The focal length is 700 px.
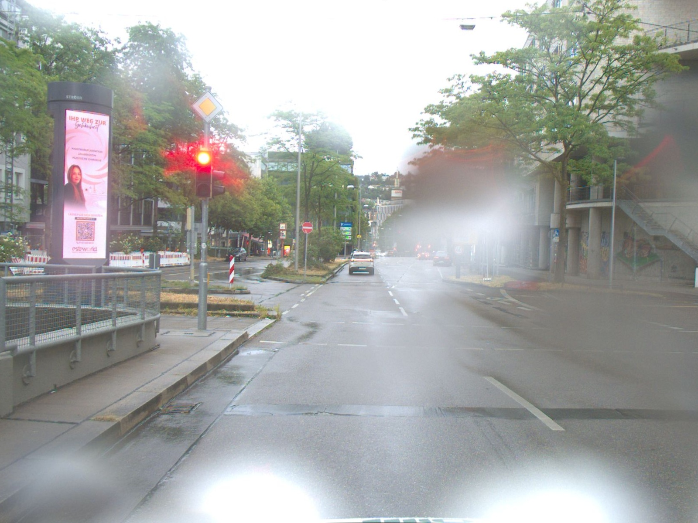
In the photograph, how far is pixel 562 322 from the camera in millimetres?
17710

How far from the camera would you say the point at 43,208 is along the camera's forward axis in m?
54.1

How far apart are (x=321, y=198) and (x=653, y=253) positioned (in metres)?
27.0

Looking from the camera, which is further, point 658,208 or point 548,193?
point 548,193

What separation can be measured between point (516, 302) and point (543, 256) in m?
42.1

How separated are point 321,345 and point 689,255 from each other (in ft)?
114

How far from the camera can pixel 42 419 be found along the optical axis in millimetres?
6034

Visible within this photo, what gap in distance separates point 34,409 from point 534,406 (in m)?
4.86

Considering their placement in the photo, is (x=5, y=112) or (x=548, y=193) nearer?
(x=5, y=112)

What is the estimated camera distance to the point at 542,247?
66218 millimetres

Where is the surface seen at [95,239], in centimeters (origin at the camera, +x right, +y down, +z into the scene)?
(-602, -49, 1703)

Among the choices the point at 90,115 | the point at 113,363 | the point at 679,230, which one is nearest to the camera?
the point at 113,363

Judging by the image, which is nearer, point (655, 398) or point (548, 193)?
point (655, 398)

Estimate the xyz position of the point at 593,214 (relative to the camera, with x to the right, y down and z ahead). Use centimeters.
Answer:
(1603, -293, 4550)

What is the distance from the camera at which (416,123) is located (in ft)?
146

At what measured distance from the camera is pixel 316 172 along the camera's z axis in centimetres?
5849

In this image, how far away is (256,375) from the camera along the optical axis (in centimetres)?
927

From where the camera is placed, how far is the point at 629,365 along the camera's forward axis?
34.2 ft

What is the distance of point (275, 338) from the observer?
13044 millimetres

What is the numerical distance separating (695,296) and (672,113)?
993 cm

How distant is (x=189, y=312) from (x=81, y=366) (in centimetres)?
905

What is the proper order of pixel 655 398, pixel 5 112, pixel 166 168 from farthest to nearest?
pixel 166 168
pixel 5 112
pixel 655 398

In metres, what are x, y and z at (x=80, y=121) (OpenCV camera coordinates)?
(-6.24, -3.09, 16.65)
